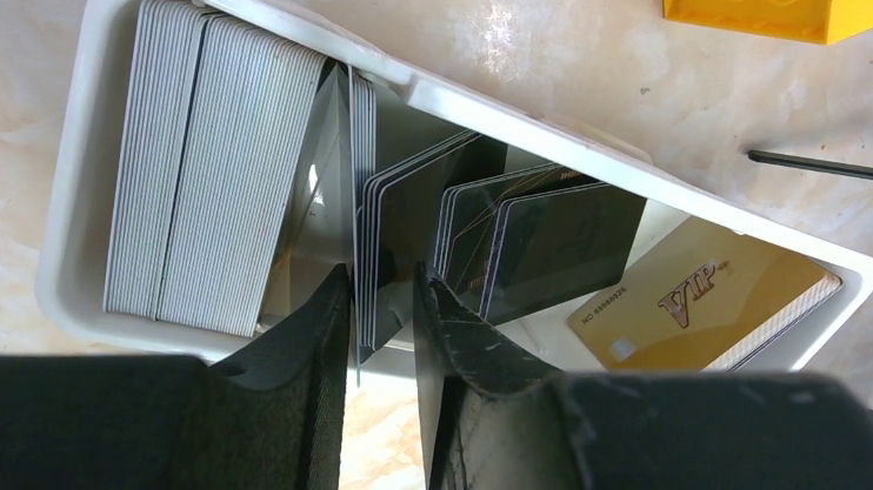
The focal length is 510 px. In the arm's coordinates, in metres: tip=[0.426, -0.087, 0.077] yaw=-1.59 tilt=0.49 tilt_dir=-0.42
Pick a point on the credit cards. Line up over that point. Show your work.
Credit cards: at (548, 237)
Where the gripper would land: (384, 273)
Error right in the image ~ 0.067 m
Error up in the image ~ -0.009 m (measured in the arm's xy plane; from this camera angle, the point appears above the landing spot)
Image right, in the arm's axes = (cos(yaw), sin(yaw)) = (cos(-1.59), sin(-1.59)) = (-0.019, -1.000)
Image up, in the arm's axes = (-sin(yaw), cos(yaw)) = (1.000, -0.019)
Move = error right * image right + error up * image up = 0.067 * (-0.019, -1.000) + (-0.009) * (1.000, -0.019) = (-0.010, -0.067) m
Goal = tip + move = (0.426, -0.087) + (-0.010, -0.067) = (0.416, -0.154) m
Distance to move = sqrt((-0.010)**2 + (-0.067)**2) = 0.068 m
Already lined up (within 0.02 m)? 0.068 >= 0.02, so no
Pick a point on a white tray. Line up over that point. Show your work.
White tray: at (72, 138)
Where the gripper would land: (384, 273)
Error right in the image ~ -0.072 m
Error up in the image ~ 0.047 m
Image right, in the arm's axes = (cos(yaw), sin(yaw)) = (cos(-1.59), sin(-1.59)) = (-0.019, -1.000)
Image up, in the arm's axes = (-sin(yaw), cos(yaw)) = (1.000, -0.019)
Move = error right * image right + error up * image up = -0.072 * (-0.019, -1.000) + 0.047 * (1.000, -0.019) = (0.048, 0.071) m
Goal = tip + move = (0.426, -0.087) + (0.048, 0.071) = (0.474, -0.016) m
Distance to move = sqrt(0.048**2 + 0.071**2) = 0.086 m
Already lined up (within 0.02 m)? 0.086 >= 0.02, so no
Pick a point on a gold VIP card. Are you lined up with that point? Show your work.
Gold VIP card: at (701, 290)
Where the gripper would land: (384, 273)
Error right in the image ~ 0.141 m
Error up in the image ~ -0.040 m
Image right, in the arm's axes = (cos(yaw), sin(yaw)) = (cos(-1.59), sin(-1.59)) = (-0.019, -1.000)
Image up, in the arm's axes = (-sin(yaw), cos(yaw)) = (1.000, -0.019)
Move = error right * image right + error up * image up = 0.141 * (-0.019, -1.000) + (-0.040) * (1.000, -0.019) = (-0.043, -0.140) m
Goal = tip + move = (0.426, -0.087) + (-0.043, -0.140) = (0.383, -0.227) m
Distance to move = sqrt((-0.043)**2 + (-0.140)**2) = 0.146 m
Lined up (within 0.02 m)? 0.146 >= 0.02, so no
